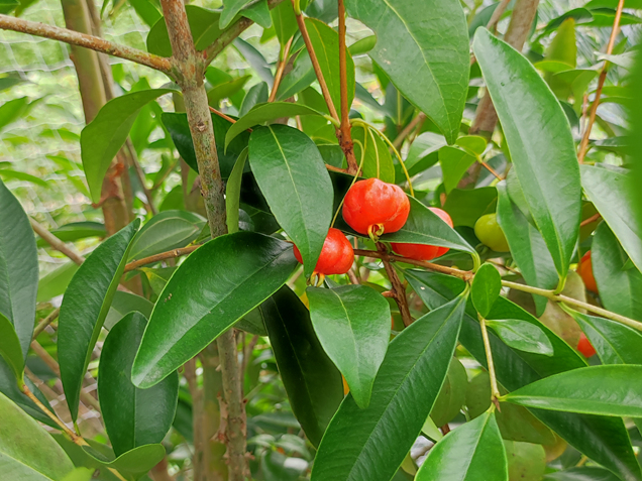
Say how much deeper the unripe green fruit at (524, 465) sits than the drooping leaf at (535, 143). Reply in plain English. My estimate is 3.8 in.
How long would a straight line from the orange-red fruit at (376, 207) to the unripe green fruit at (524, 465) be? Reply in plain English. Close to 6.7 in.
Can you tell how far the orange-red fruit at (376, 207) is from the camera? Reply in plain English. Looks like 11.9 in.
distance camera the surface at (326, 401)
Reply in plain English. Looks like 12.6 in.
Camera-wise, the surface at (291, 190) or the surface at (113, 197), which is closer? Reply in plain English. Pretty sure it's the surface at (291, 190).
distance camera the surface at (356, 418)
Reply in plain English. Looks like 11.3 in.
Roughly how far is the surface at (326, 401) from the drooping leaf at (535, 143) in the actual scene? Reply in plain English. Roughly 4.4 in in a straight line.
